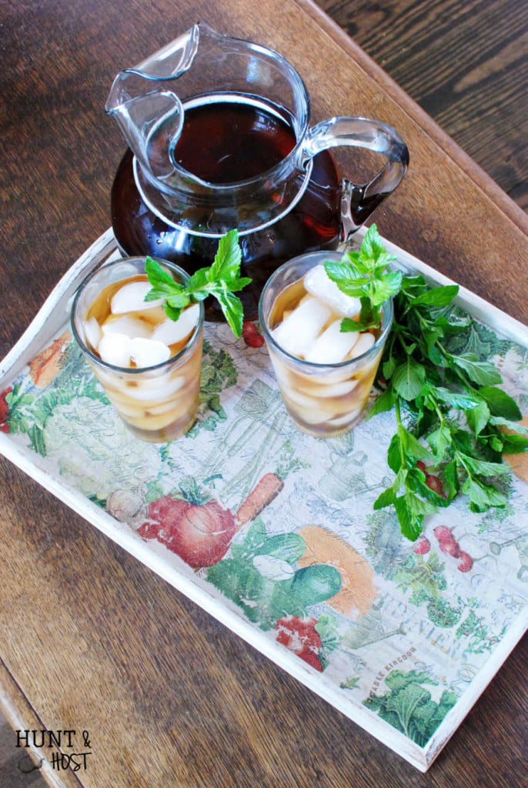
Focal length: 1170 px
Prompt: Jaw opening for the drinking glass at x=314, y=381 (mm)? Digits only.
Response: 79

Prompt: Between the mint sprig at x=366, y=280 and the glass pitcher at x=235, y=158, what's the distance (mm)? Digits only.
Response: 130

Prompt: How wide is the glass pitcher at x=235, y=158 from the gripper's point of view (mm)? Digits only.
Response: 197

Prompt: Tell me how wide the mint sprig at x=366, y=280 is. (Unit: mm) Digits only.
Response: 48

